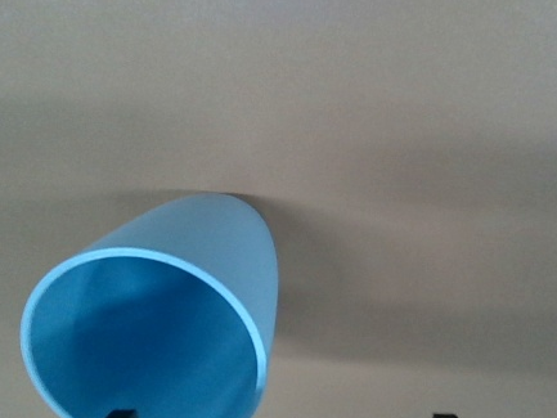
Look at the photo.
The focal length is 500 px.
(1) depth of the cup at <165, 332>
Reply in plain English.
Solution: By my estimate, the cup at <165, 332> is 227 mm from the camera.
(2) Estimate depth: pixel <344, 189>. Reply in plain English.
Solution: The depth of pixel <344, 189> is 240 mm.
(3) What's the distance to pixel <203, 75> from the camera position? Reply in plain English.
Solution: Pixel <203, 75> lies at roughly 232 mm from the camera.
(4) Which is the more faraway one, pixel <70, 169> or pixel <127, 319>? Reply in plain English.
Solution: Ranking pixel <70, 169> and pixel <127, 319> by depth, the farther comes out as pixel <70, 169>.
